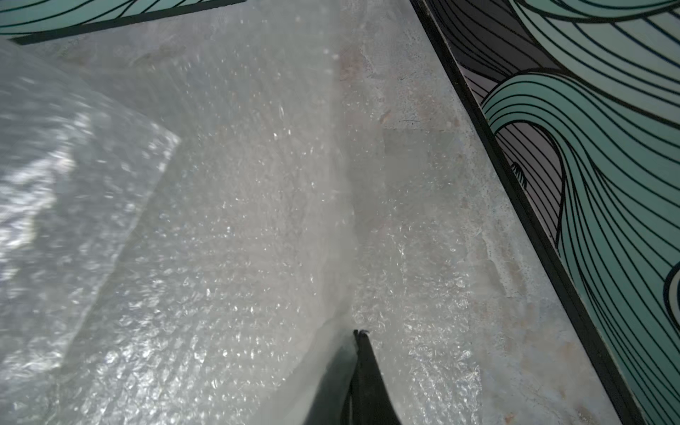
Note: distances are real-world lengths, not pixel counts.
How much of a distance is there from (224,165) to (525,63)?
1.109 ft

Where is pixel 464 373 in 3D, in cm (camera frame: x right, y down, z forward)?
(10.9, 13.8, 21.7)

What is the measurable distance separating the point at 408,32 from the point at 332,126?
18.5 cm

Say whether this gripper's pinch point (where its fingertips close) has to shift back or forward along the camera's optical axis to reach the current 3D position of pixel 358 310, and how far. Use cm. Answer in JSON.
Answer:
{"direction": "forward", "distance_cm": 12.5}

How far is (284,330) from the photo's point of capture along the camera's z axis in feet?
0.681

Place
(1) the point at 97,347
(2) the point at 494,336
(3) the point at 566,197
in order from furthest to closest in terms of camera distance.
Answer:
(3) the point at 566,197 > (2) the point at 494,336 > (1) the point at 97,347

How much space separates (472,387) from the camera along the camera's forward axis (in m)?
0.214

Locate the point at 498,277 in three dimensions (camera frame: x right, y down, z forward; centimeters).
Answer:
(16.1, 6.5, 24.8)

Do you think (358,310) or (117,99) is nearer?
(358,310)

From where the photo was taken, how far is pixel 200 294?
8.15 inches

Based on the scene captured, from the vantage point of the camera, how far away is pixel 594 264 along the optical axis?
0.243m

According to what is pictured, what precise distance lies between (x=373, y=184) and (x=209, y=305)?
18.6 cm

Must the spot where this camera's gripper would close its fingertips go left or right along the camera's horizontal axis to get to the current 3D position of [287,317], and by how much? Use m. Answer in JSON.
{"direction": "left", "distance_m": 0.050}

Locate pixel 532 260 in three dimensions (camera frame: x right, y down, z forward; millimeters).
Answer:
(206, 51, 261)

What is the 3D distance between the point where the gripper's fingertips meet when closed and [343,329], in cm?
12.8

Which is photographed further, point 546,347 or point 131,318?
point 546,347

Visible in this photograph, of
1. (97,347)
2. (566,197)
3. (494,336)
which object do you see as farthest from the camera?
(566,197)

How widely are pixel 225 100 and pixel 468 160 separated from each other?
11.26 inches

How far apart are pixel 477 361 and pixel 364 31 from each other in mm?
380

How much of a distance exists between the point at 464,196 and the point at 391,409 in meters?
0.246

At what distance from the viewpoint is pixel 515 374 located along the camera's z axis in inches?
8.78

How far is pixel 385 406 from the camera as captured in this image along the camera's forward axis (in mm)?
63

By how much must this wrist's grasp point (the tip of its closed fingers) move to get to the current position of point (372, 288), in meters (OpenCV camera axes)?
(0.027, 0.018, 0.131)

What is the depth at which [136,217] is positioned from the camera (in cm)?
21.9

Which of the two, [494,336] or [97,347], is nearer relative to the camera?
[97,347]

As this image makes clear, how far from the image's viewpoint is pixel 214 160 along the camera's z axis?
0.242m

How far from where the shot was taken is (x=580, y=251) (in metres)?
0.252
